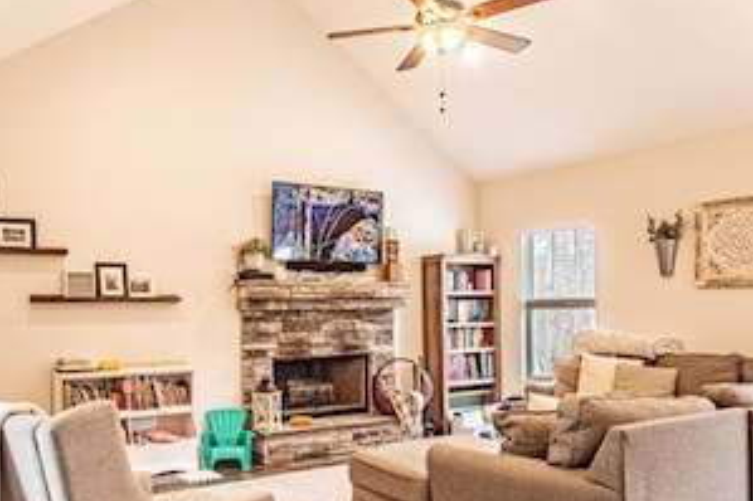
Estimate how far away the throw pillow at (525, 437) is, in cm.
302.3
